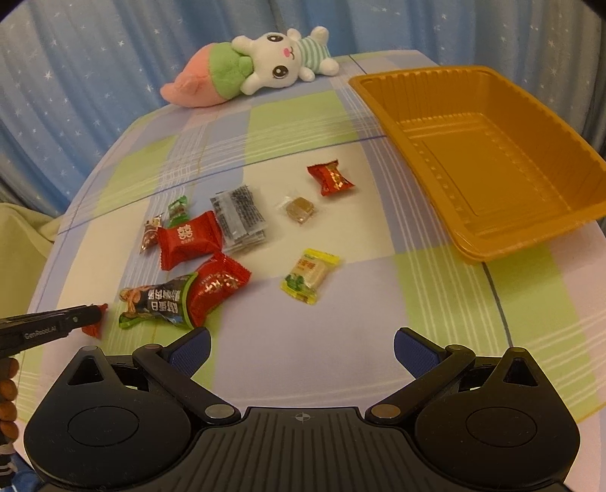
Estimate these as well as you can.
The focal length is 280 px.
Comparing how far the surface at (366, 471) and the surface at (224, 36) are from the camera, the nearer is the surface at (366, 471).
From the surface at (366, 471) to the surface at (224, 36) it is 35.4 inches.
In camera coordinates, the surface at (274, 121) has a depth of 15.5 inches.
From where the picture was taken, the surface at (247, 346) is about 8.2 inches away.
